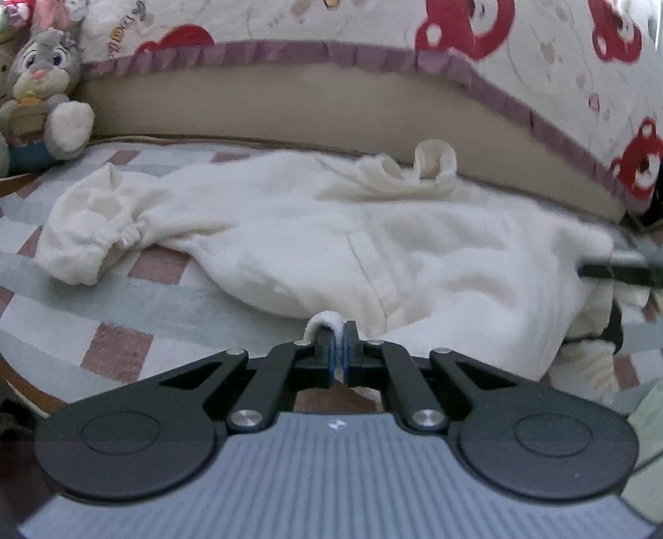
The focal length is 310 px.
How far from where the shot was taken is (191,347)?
0.790ft

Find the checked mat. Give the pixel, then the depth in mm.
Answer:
[124,299], 260 mm

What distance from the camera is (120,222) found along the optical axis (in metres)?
0.284

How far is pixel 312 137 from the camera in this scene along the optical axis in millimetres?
575

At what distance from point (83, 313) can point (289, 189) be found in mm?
299

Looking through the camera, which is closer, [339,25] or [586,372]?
[586,372]

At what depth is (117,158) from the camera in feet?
1.562

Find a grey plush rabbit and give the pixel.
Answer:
(42, 83)

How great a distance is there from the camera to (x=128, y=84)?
0.488 m

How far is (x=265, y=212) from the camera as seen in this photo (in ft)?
1.178

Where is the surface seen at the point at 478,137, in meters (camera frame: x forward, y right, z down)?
(0.540, 0.285, -0.242)

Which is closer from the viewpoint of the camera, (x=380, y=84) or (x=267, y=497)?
(x=267, y=497)

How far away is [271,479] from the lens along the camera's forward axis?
0.044m

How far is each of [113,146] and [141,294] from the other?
48.0 cm

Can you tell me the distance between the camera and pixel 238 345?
25.4 cm

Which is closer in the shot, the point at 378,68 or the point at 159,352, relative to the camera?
the point at 159,352

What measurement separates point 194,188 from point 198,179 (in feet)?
0.097

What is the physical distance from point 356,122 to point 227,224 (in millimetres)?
352

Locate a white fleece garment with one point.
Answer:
[373,231]

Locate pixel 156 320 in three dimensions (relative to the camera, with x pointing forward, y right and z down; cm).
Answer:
(25.2, -16.9, 5.9)
